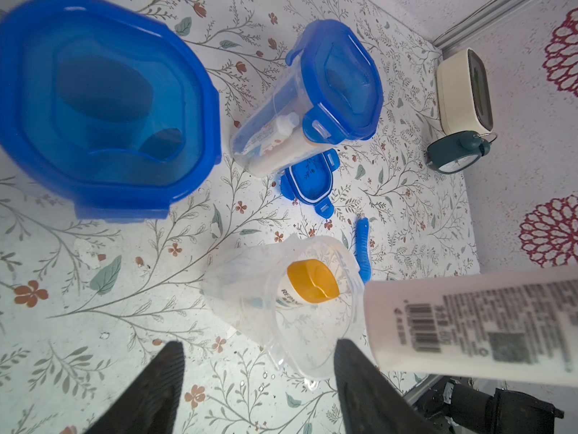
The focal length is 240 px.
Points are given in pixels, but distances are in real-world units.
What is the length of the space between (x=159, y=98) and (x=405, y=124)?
0.522 metres

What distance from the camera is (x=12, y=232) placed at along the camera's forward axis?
16.2 cm

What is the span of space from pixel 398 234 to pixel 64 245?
47.0 centimetres

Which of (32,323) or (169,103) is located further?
(32,323)

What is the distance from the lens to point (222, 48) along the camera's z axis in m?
0.285

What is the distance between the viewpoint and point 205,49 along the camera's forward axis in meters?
0.271

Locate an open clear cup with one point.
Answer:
(273, 319)

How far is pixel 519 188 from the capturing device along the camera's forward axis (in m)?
0.667

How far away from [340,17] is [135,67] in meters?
0.452

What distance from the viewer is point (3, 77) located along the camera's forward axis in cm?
7.5

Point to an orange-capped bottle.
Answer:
[313, 283]

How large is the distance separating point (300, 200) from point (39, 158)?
26.7cm

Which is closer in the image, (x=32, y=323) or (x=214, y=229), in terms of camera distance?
(x=32, y=323)

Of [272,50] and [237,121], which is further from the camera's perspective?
[272,50]

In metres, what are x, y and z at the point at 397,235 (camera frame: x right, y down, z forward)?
(0.190, 0.031, 0.456)

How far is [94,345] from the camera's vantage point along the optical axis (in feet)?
0.604

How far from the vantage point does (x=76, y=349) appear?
0.177m

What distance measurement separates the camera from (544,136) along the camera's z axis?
2.067 ft

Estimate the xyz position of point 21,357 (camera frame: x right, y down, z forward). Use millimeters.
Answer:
(-196, 96, 158)
